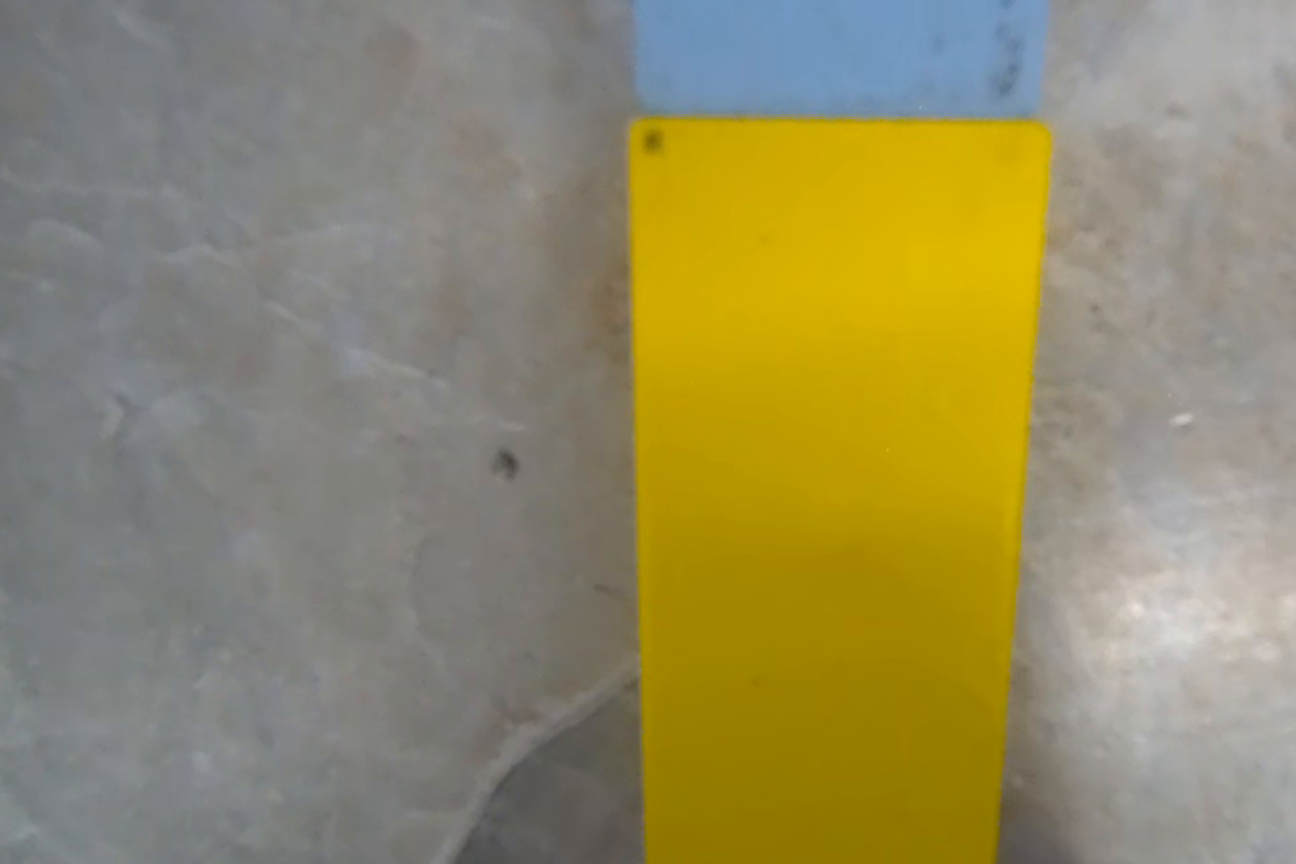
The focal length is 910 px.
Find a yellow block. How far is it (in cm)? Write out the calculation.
Position in the image: (836, 248)
Edges: (638, 508), (1020, 512)
Span in pixels = √((1020 - 638)² + (512 - 508)²) = 382 px
True span ≈ 3.0 cm
Distance = focal length · true span / span in pixels = 910 · 3.0 / 382 = 7.1 cm
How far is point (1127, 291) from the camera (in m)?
0.081
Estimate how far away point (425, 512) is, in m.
0.087
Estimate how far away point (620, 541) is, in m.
0.087
